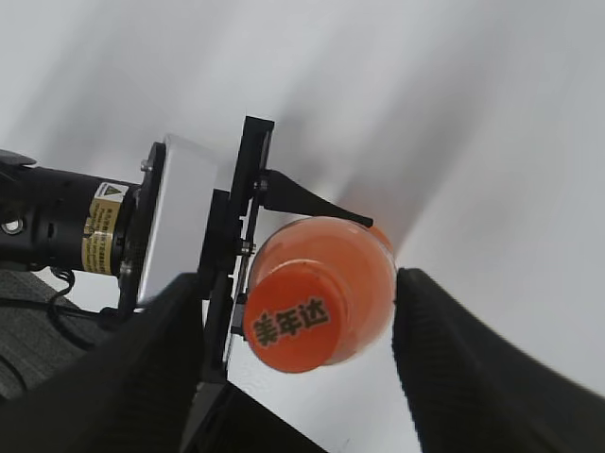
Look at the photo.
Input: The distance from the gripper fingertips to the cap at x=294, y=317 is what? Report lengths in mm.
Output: About 10 mm.
